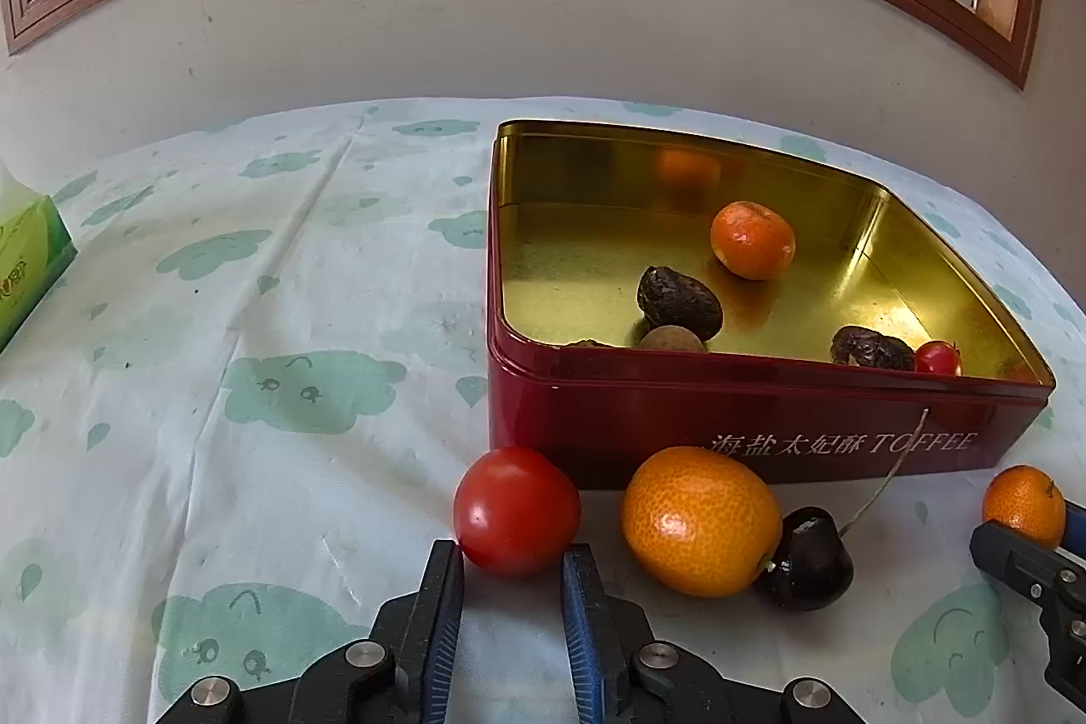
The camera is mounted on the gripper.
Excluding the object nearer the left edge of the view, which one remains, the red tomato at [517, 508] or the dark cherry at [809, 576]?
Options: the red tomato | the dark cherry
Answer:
the dark cherry
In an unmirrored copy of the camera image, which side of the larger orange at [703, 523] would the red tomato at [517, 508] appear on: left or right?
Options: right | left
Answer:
left
